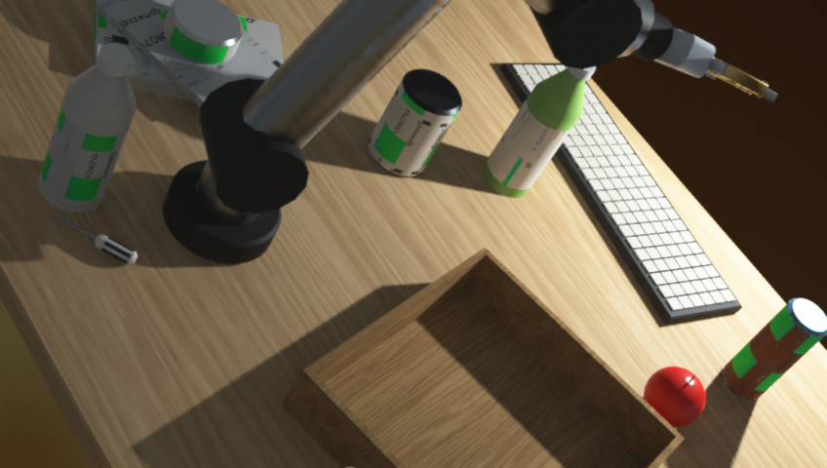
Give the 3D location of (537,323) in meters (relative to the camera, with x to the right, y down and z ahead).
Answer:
(0.132, 0.095, 1.319)

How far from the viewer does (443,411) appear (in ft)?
4.035

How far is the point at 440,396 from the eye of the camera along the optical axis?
1242 millimetres

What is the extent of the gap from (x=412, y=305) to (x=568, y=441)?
0.218 meters

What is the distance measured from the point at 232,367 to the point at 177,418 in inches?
3.30

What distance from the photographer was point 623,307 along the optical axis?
1.459m

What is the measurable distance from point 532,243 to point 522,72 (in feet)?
0.997

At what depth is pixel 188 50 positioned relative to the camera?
4.487 ft

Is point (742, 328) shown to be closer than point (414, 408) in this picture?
No

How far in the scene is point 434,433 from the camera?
1.207 m

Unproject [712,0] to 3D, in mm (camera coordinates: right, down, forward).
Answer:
(1026, -802, 4254)

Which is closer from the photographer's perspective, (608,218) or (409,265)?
(409,265)

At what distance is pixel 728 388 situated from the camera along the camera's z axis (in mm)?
1442

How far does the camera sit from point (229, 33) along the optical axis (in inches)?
54.49

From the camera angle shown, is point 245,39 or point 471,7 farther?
point 471,7

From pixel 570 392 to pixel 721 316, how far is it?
0.989ft

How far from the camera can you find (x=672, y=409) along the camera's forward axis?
1315 millimetres
